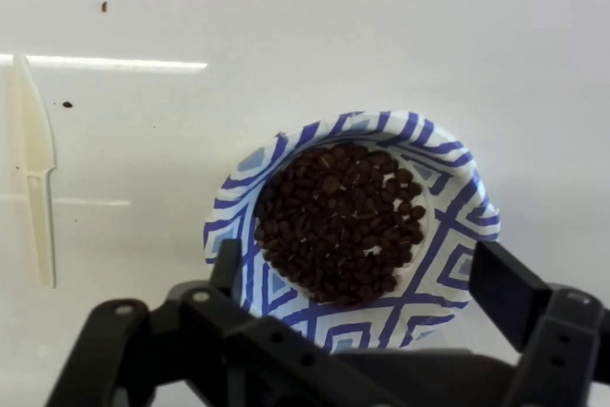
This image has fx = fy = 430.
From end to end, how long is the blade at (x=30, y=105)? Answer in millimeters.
64 mm
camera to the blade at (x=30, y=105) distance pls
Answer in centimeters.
23.2 cm
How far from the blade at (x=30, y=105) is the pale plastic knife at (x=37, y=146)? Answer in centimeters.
2.3 cm
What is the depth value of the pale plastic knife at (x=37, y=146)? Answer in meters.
0.243 m
